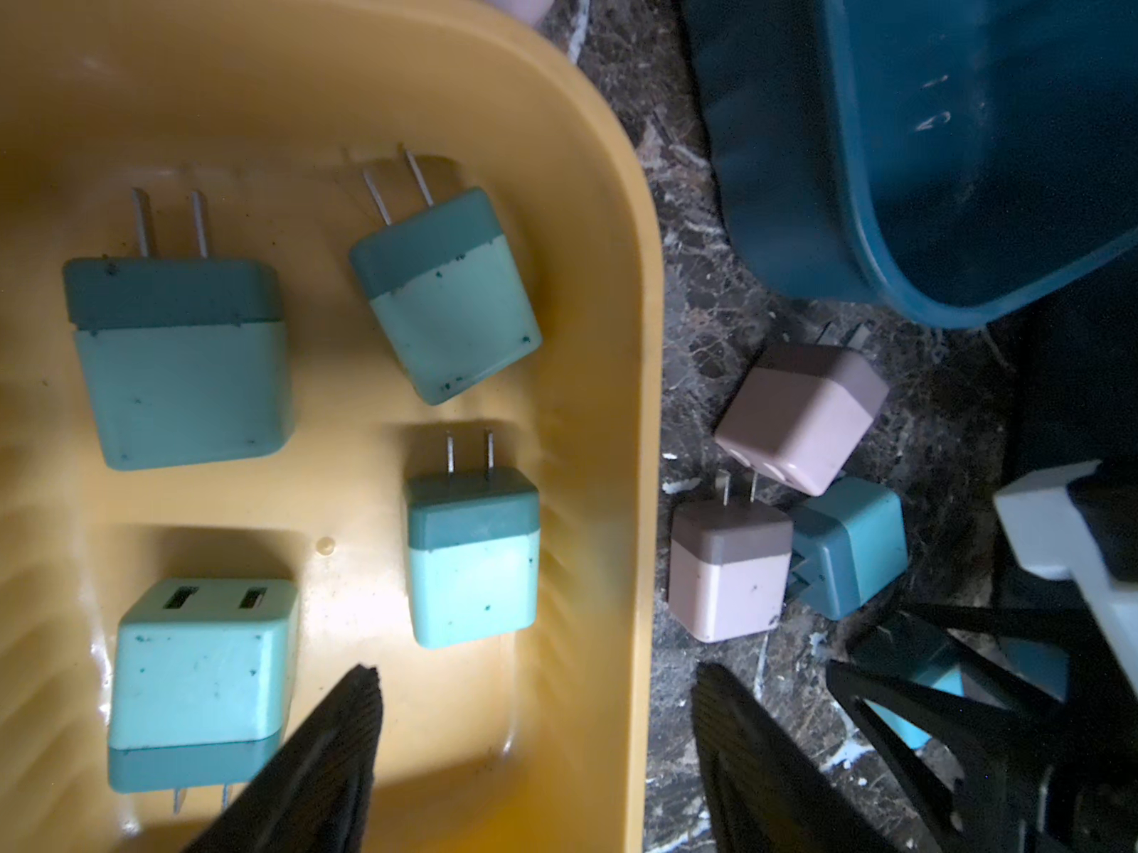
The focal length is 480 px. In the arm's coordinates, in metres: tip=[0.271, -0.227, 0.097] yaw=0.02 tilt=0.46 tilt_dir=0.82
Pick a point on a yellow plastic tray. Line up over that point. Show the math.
Yellow plastic tray: at (627, 370)
Going straight down, the gripper lands at: (475, 568)
Gap right in the picture ≈ 0.032 m
Gap up in the picture ≈ 0.057 m
Picture right, in the arm's axes = (cos(yaw), sin(yaw)) = (cos(0.02), sin(0.02)) = (1.000, 0.020)
Picture up, in the arm's axes = (-sin(yaw), cos(yaw)) = (-0.020, 1.000)
Move = gap right × picture right + gap up × picture up = 0.032 × (1.000, 0.020) + 0.057 × (-0.020, 1.000) = (0.031, 0.058) m
Target = tip + move = (0.271, -0.227) + (0.031, 0.058) = (0.302, -0.169) m
Length of the move = √(0.031² + 0.058²) = 0.066 m
Lined up before the move (within 0.02 m)? 0.066 ≥ 0.02, so no
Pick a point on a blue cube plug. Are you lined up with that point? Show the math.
Blue cube plug: at (849, 546)
Going straight down, the gripper lands at: (475, 568)
Gap right in the picture ≈ 0.151 m
Gap up in the picture ≈ -0.014 m (measured parallel to the ground, though from here the point appears above the landing spot)
Picture right, in the arm's axes = (cos(yaw), sin(yaw)) = (cos(0.02), sin(0.02)) = (1.000, 0.020)
Picture up, in the arm's axes = (-sin(yaw), cos(yaw)) = (-0.020, 1.000)
Move = gap right × picture right + gap up × picture up = 0.151 × (1.000, 0.020) + (-0.014) × (-0.020, 1.000) = (0.151, -0.011) m
Target = tip + move = (0.271, -0.227) + (0.151, -0.011) = (0.422, -0.238) m
Length of the move = √(0.151² + (-0.011)²) = 0.151 m
Lined up (within 0.02 m)? 0.151 ≥ 0.02, so no
